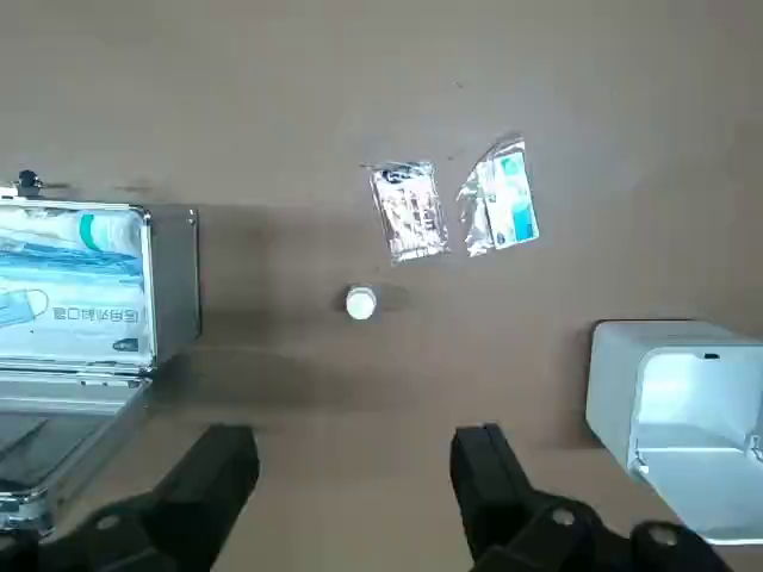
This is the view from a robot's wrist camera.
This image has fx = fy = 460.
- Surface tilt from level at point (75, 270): 24°
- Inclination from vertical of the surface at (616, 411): 3°
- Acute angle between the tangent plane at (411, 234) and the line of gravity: 90°
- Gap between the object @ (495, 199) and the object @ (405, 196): 1.8 cm
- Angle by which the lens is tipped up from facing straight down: 11°
